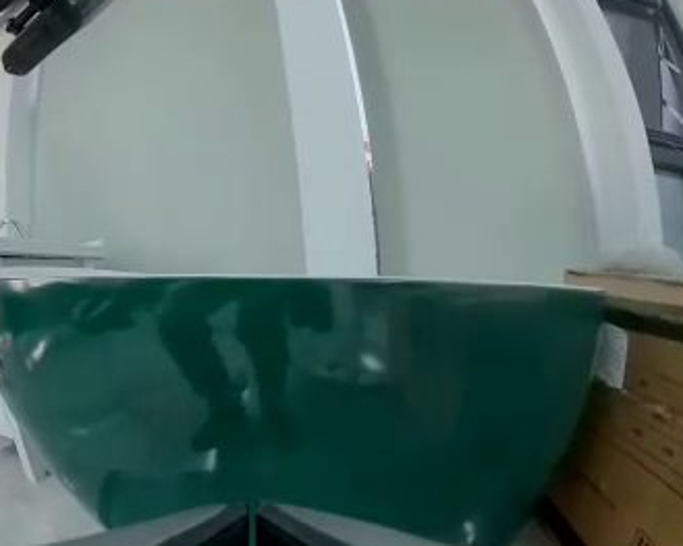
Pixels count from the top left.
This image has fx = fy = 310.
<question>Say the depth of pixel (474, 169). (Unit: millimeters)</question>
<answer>Approximately 1092 millimeters</answer>
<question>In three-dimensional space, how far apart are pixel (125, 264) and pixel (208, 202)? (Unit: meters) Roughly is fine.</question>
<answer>Approximately 0.48 meters</answer>
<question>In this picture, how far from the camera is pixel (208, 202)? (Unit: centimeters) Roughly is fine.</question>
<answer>Approximately 116 centimeters</answer>
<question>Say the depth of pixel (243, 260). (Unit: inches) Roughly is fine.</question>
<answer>Approximately 45 inches</answer>
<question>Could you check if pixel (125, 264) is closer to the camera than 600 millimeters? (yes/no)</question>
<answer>No</answer>
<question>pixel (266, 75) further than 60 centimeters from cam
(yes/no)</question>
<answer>Yes</answer>
